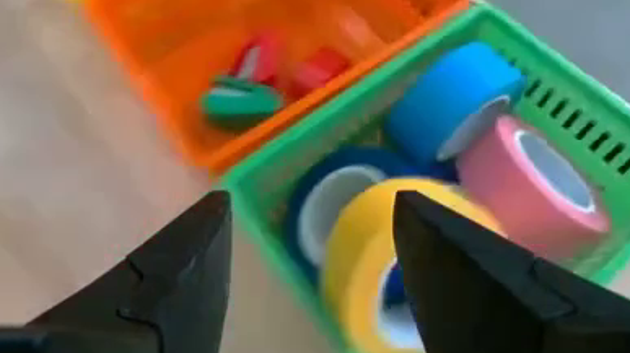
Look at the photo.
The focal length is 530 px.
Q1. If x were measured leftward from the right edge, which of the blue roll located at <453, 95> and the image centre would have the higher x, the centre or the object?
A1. the centre

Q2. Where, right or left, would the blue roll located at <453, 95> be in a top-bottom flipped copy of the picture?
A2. right

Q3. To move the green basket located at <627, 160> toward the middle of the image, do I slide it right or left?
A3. left

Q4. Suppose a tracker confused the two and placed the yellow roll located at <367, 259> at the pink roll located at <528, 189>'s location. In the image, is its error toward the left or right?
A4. right

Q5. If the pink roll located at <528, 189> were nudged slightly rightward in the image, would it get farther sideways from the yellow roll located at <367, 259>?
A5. yes

